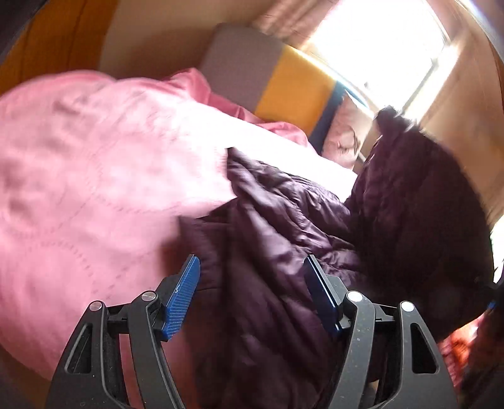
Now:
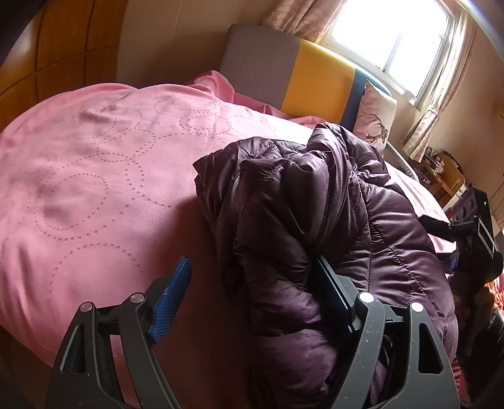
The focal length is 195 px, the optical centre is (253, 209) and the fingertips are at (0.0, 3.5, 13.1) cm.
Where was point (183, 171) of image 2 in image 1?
[141, 173]
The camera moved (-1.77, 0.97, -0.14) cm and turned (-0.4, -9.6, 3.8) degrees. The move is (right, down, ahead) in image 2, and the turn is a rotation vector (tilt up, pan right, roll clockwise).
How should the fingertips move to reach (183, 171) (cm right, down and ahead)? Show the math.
In image 1: (141, 173)
Lens distortion: too large to triangulate
Estimated depth ≈ 23.5 cm
Right of the camera ≈ -8.9 cm
Down from the camera ≈ -4.9 cm
Offset = (right, down, depth) - fingertips = (-8.9, -4.9, 23.5) - (0.0, 3.5, 13.1) = (-8.9, -8.4, 10.4) cm
Between the fingers? no
